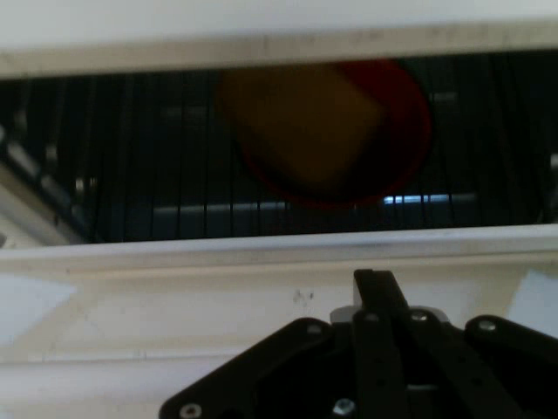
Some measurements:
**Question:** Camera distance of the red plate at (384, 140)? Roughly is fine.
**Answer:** 43 cm or so.

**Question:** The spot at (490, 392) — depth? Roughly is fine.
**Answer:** About 10 cm.

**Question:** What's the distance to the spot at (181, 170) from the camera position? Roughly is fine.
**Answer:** Maybe 49 cm.

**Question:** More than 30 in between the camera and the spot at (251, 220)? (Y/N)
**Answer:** N

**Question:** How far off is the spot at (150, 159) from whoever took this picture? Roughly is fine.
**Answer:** Around 50 cm.

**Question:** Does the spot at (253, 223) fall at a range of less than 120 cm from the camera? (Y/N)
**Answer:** Y

